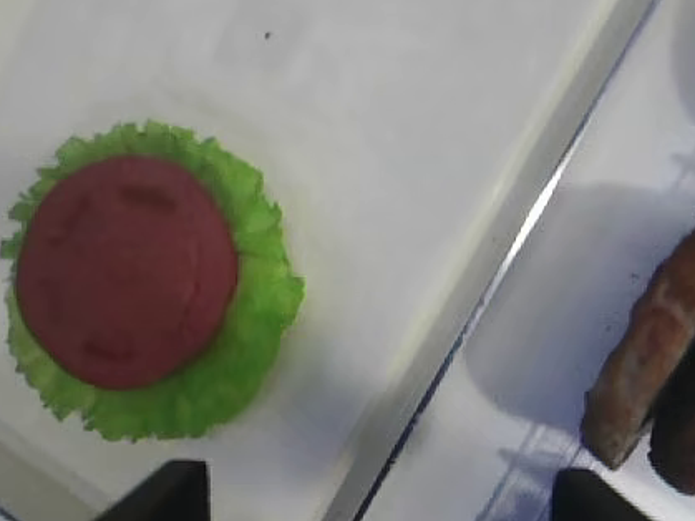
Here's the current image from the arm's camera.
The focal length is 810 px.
1. In the picture, is moving to the lettuce leaf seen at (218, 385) from the centre a move towards or away from the left edge?
Towards
2. Would the centre of the photo get closer to the patty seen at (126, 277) if the patty were nudged slightly rightward?
Yes
3. Going from the top of the image toward the bottom, which do you get to later: the lettuce leaf or the patty?
The lettuce leaf
4. Which side edge of the image is the patty close to, left or right?
Left
5. Which sideways error, left or right from the camera's view, does the lettuce leaf have when the gripper is the reference?
Left
